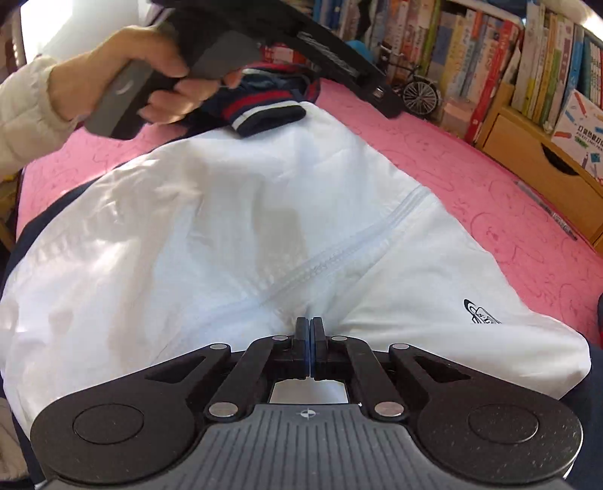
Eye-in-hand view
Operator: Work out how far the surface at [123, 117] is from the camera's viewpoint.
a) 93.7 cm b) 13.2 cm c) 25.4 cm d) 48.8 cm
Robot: b
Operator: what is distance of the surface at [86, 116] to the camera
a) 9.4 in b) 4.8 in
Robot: b
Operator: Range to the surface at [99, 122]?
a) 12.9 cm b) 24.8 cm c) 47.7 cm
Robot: a
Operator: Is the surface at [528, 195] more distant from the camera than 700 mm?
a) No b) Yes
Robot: a
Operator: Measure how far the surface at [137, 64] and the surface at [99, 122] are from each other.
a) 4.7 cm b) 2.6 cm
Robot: a
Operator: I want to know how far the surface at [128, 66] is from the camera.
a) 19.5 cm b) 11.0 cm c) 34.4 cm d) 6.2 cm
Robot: b
